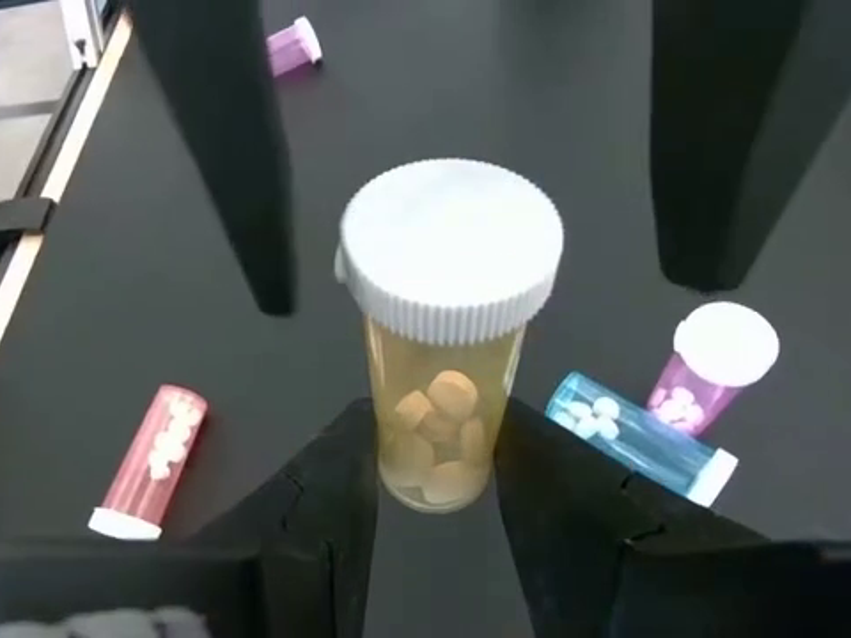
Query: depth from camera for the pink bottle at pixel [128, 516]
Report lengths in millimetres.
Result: around 222 millimetres
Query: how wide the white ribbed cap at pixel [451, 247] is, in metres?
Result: around 0.027 metres
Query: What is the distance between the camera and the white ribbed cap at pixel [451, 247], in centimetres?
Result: around 7.1 centimetres
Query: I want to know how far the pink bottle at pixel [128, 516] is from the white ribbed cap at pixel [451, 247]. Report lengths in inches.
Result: around 8.0 inches
